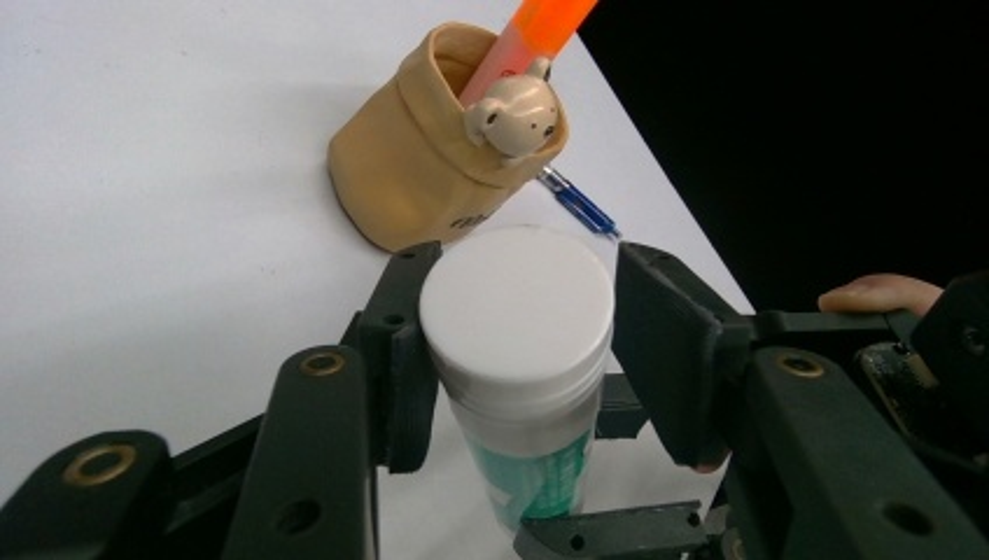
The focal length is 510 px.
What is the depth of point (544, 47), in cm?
20.9
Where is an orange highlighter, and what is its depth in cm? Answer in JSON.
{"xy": [544, 24], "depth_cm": 20.3}
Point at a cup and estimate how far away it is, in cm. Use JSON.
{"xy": [516, 302], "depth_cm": 8.6}
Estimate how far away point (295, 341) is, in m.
0.183
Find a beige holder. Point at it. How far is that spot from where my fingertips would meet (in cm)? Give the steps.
Where the fingertips would meet: at (540, 309), depth ≈ 11.2 cm
Beige holder: at (423, 183), depth ≈ 19.7 cm
Forward = object depth − fingertip depth = 19.7 − 11.2 = 8.5 cm
Right of the fingertips ≈ -3.8 cm
Down from the fingertips ≈ -4.4 cm
Distance = √(forward² + right² + down²) = √(8.5² + (-3.8)² + (-4.4)²) = 10.3 cm
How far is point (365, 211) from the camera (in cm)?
21.1
